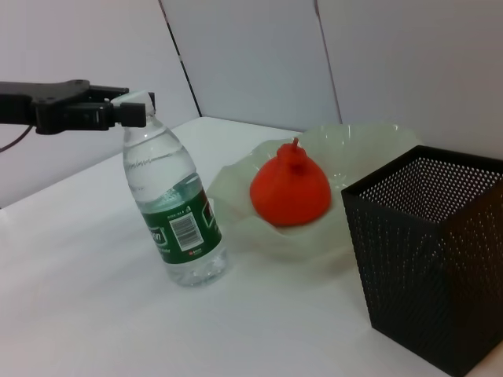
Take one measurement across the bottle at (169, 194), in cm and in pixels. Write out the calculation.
True size ≈ 18.4 cm
Edges: (128, 94), (206, 283)
Size in the image = √((206 − 128)² + (283 − 94)²) = 204 px
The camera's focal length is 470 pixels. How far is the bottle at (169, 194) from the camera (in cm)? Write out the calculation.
Depth = focal length × true size ÷ size in the image = 470 × 18.4 ÷ 204 = 42.4 cm
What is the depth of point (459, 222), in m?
0.242
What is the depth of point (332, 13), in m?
0.569
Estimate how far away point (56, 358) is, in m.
0.407
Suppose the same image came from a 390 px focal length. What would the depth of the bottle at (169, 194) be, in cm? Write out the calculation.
Depth = focal length × true size ÷ size in the image = 390 × 18.4 ÷ 204 = 35.2 cm
